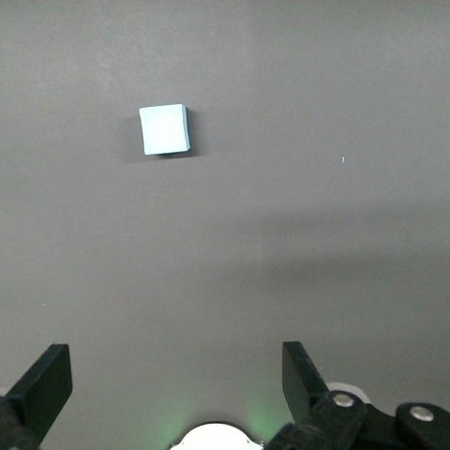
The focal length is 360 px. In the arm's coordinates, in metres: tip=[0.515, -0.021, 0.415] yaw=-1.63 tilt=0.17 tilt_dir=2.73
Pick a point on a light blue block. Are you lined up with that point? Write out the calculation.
Light blue block: at (163, 122)
Spot straight below the gripper: (209, 202)
Error right in the image ≈ -0.059 m
Error up in the image ≈ 0.121 m
Image right, in the arm's axes = (cos(yaw), sin(yaw)) = (cos(-1.63), sin(-1.63)) = (-0.059, -0.998)
Image up, in the arm's axes = (-sin(yaw), cos(yaw)) = (0.998, -0.059)
Move = error right × image right + error up × image up = -0.059 × (-0.059, -0.998) + 0.121 × (0.998, -0.059) = (0.124, 0.052) m
New position = tip + move = (0.515, -0.021) + (0.124, 0.052) = (0.639, 0.031) m
Distance to move = √(0.124² + 0.052²) = 0.134 m
Lined up (within 0.02 m)? 0.134 ≥ 0.02, so no
